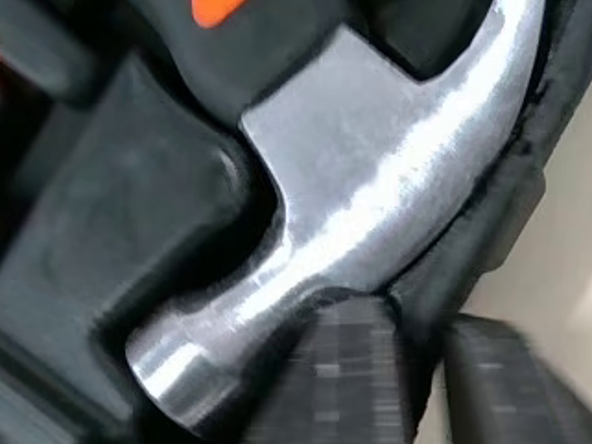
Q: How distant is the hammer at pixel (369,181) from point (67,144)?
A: 3.9 cm
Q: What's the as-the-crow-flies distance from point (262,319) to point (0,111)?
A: 4.9 cm
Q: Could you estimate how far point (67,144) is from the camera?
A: 9.6 cm
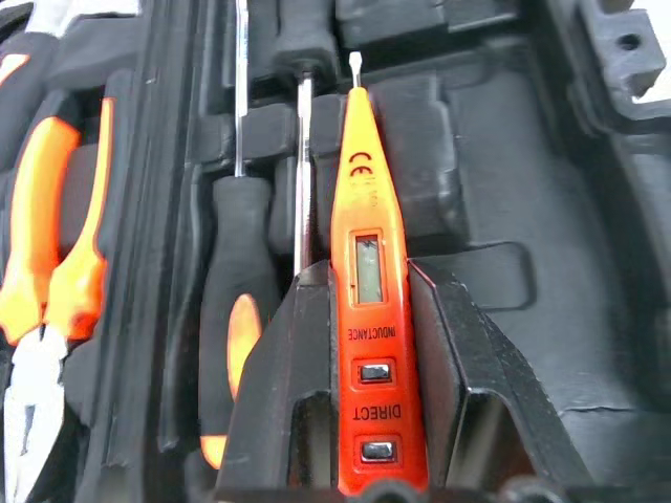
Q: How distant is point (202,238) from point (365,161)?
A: 5.4 cm
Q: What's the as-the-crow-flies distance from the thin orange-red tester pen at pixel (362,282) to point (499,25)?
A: 9.7 cm
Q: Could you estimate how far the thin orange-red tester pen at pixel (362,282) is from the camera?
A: 9.1 cm
